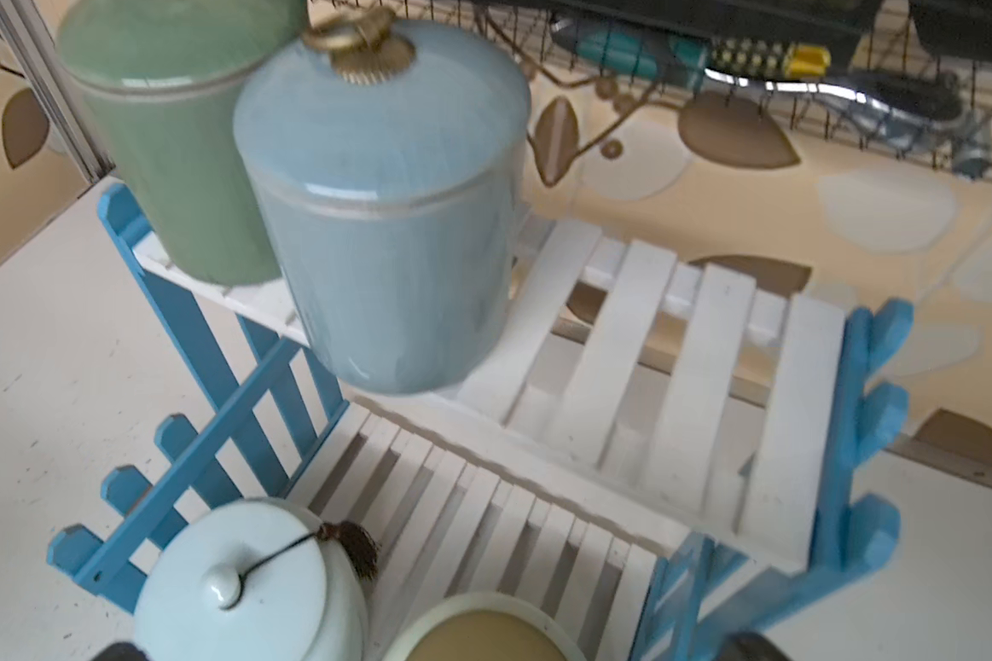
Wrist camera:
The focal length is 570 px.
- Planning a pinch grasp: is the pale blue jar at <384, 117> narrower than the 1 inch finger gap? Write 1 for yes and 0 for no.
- 0
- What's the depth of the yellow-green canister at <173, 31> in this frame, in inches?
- about 6.7 inches
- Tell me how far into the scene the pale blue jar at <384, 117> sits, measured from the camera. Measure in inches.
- about 5.6 inches
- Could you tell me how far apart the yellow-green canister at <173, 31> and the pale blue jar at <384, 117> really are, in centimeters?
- about 7.7 centimeters
